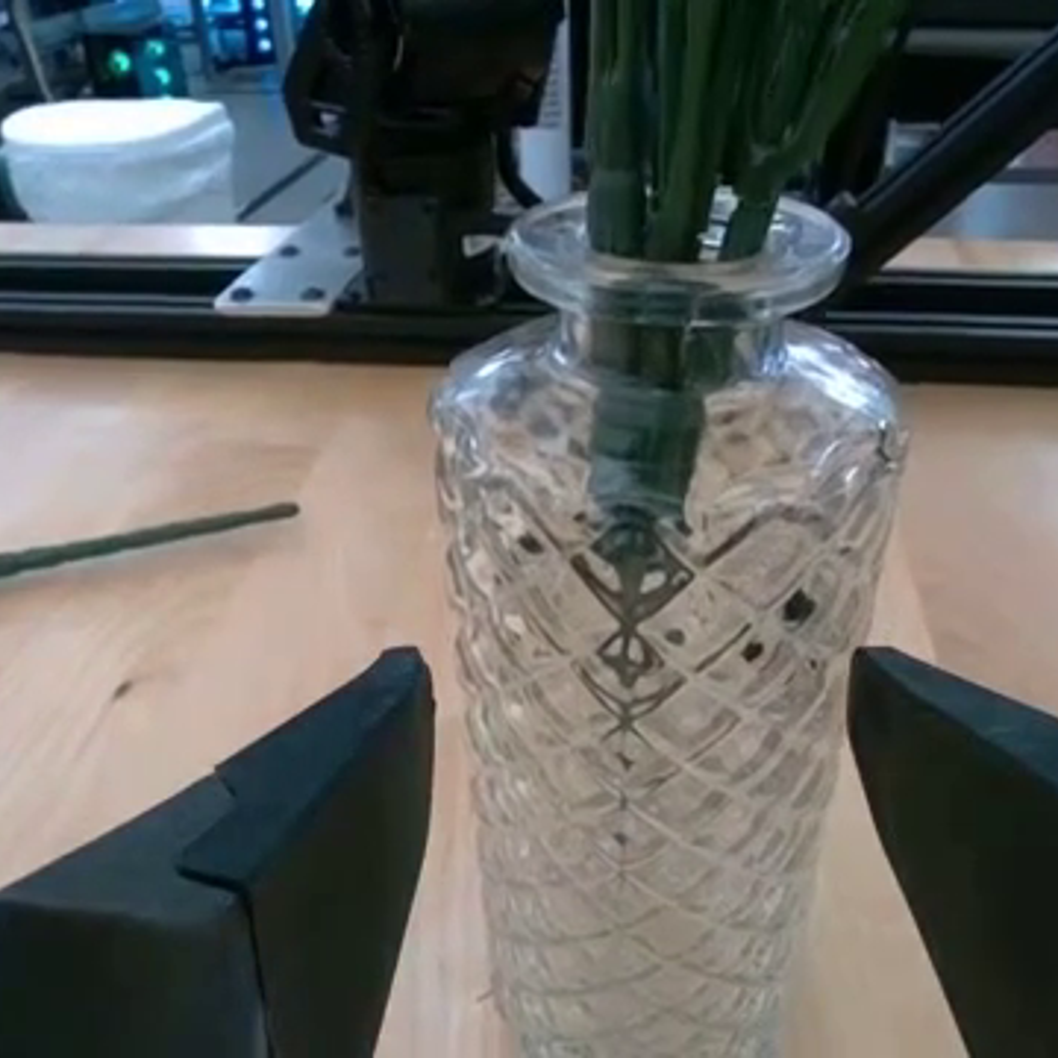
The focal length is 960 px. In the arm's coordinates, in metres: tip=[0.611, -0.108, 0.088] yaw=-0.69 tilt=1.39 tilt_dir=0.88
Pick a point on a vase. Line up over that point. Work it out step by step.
Vase: pixel (671, 430)
Going straight down, the gripper lands at: (639, 704)
Gap right in the image ≈ 0.002 m
Gap up in the image ≈ 0.004 m
Image right, in the arm's axes = (cos(yaw), sin(yaw)) = (cos(-0.69), sin(-0.69)) = (0.771, -0.637)
Image up, in the arm's axes = (-sin(yaw), cos(yaw)) = (0.637, 0.771)
Move = gap right × image right + gap up × image up = 0.002 × (0.771, -0.637) + 0.004 × (0.637, 0.771) = (0.004, 0.002) m
Goal = tip + move = (0.611, -0.108) + (0.004, 0.002) = (0.615, -0.106) m
Length of the move = √(0.004² + 0.002²) = 0.004 m
Lined up before moving (within 0.02 m)? 0.004 < 0.02, so yes
